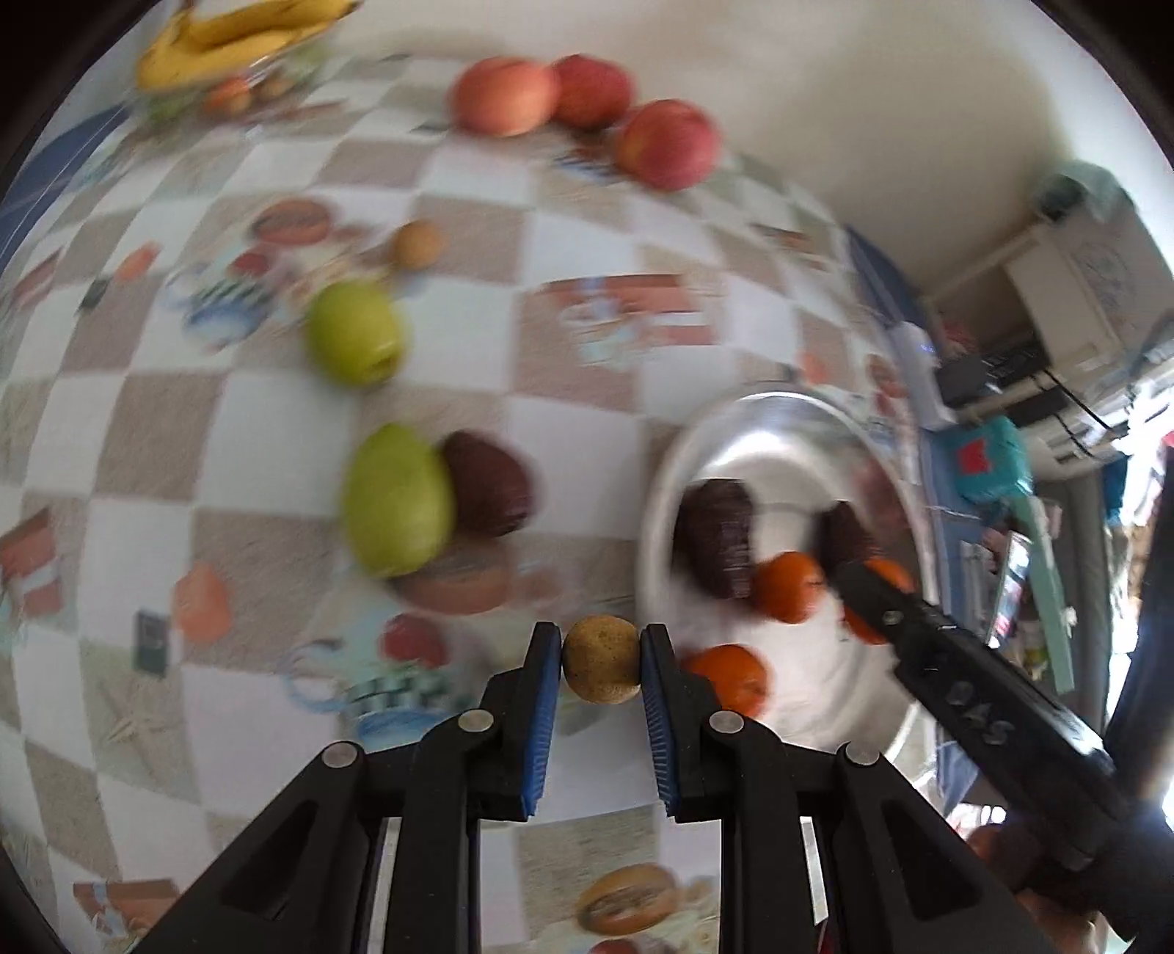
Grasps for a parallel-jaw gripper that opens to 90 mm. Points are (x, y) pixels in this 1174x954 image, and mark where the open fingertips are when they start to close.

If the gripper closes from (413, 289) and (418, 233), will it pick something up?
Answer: Yes

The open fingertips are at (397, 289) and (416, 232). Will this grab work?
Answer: Yes

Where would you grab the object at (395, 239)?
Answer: [[367, 259], [458, 261]]

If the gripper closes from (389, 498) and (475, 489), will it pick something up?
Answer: No

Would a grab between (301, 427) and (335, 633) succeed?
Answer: No

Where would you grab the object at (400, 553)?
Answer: [[398, 408], [465, 583]]

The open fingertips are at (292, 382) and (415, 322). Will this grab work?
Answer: Yes

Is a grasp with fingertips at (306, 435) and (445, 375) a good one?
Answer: No

